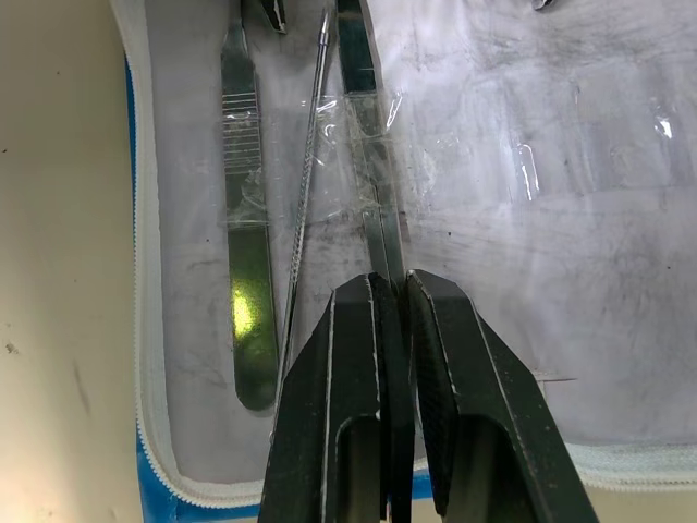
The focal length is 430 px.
* **the instrument near (371, 173) camera range:** 11.4 cm
* **line length the instrument near (371, 173) to point (2, 277):** 10.7 cm
* **point (2, 277) z-depth:** 11.9 cm
